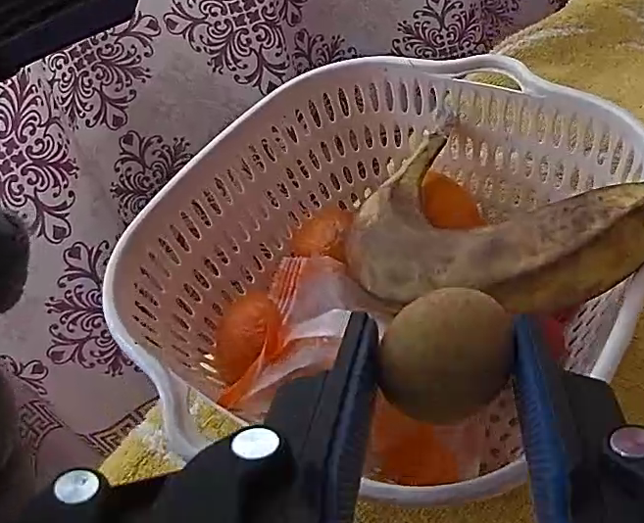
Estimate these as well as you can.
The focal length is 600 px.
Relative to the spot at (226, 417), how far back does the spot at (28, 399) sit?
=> roughly 30.7 cm
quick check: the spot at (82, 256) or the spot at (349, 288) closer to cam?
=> the spot at (349, 288)
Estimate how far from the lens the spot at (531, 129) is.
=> roughly 22.0 cm
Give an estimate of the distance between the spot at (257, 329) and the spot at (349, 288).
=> roughly 3.5 cm
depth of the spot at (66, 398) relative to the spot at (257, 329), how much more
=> roughly 27.0 cm
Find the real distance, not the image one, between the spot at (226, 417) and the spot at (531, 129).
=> roughly 15.5 cm
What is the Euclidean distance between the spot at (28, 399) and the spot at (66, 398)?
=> roughly 3.4 cm
